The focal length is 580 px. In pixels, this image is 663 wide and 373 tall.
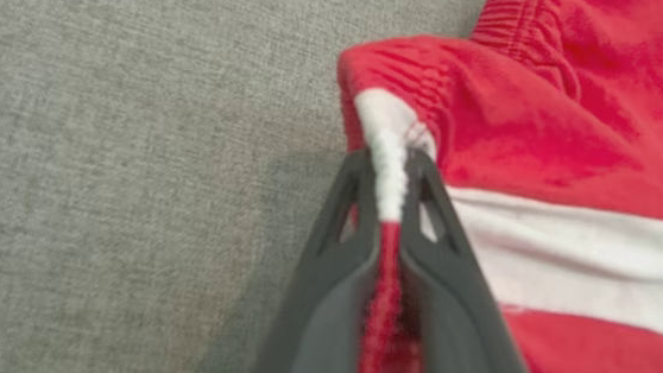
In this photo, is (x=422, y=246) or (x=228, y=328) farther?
(x=228, y=328)

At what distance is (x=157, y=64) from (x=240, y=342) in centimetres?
6.8

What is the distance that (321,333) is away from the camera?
0.229ft

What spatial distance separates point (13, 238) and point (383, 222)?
78 millimetres

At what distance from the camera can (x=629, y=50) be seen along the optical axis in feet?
0.592

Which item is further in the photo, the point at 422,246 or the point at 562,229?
the point at 562,229

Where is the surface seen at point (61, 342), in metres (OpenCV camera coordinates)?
(-0.053, 0.030, 0.118)

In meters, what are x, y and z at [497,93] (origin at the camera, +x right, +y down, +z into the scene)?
(0.034, -0.019, 0.115)

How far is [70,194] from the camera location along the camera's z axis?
12.5cm

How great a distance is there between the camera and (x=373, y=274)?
3.21 inches

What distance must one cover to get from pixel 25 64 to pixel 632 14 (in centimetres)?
17.8

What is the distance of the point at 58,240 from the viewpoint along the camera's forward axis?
4.81 inches

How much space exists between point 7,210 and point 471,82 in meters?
0.096

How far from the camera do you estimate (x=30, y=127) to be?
12.5 centimetres

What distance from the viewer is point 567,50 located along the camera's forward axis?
0.571ft

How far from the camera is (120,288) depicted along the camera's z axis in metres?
0.125

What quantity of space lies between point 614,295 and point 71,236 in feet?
0.390

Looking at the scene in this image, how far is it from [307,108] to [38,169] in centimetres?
6.5

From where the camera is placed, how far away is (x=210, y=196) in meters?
0.137

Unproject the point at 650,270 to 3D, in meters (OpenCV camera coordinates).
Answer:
(0.073, 0.019, 0.129)
